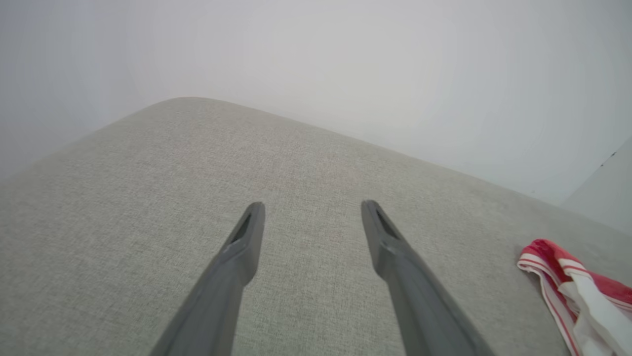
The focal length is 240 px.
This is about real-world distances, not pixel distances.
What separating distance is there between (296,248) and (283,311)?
2.09 inches

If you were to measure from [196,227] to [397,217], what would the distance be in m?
0.21

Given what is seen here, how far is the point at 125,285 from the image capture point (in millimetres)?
162

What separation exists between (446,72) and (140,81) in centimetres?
76.6

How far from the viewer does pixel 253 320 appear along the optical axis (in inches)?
6.54

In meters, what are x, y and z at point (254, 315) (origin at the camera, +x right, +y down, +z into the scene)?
(-0.043, 0.103, 0.168)

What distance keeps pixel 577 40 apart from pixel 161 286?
0.80m

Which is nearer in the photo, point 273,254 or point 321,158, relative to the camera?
point 273,254

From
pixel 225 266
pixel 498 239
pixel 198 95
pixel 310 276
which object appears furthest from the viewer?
pixel 198 95

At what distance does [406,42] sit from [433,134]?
23.6 centimetres

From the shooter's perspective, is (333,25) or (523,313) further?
(333,25)

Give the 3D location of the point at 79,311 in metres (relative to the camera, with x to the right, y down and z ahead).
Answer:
(-0.150, 0.091, 0.144)

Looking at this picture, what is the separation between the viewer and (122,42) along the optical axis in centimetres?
58.7

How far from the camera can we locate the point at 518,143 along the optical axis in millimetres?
606

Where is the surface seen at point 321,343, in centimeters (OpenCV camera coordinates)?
(0.4, 12.1, 16.5)

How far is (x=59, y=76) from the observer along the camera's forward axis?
23.28 inches

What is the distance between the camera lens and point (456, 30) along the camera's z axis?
19.44 inches

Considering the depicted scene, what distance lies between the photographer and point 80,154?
265 mm

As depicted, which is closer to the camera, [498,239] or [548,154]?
[498,239]

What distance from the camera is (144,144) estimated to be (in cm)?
29.8

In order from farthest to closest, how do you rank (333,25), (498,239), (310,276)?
(333,25) → (498,239) → (310,276)

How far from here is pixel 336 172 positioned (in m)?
0.33

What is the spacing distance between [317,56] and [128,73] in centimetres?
50.6
